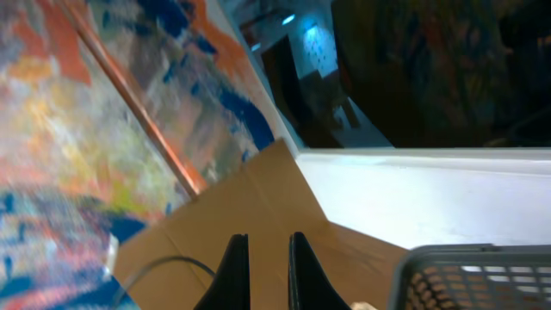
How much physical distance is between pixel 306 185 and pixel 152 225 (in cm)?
66.1

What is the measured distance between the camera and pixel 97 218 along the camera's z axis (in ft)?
3.092

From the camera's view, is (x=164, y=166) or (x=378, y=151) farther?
(x=164, y=166)

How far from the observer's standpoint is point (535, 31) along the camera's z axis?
41.67 inches

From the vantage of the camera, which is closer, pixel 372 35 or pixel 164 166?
pixel 164 166

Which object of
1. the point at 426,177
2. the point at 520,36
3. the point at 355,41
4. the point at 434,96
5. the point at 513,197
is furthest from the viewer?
the point at 434,96

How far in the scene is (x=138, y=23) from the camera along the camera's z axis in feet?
3.263

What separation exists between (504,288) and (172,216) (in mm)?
960

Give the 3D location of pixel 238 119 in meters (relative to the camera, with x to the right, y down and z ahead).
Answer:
(-0.144, -0.142, 1.157)

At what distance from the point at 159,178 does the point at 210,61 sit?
0.493 metres

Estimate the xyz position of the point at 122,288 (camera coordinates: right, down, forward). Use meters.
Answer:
(-0.526, 0.473, 0.968)

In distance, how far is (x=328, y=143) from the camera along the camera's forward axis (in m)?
1.081

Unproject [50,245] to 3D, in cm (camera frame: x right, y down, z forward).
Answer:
(-71.2, 29.5, 88.5)

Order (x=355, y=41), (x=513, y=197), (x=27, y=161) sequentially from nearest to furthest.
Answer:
(x=513, y=197) < (x=27, y=161) < (x=355, y=41)

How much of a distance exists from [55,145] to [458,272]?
1.155m

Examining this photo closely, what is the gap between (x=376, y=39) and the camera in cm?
152.7

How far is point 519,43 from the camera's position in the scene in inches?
43.89

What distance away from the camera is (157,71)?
1022 millimetres

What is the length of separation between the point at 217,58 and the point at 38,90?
23.68 inches

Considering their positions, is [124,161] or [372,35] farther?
[372,35]

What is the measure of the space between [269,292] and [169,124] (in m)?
0.774

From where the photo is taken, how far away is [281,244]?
1.223 meters

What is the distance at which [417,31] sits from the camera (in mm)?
1652
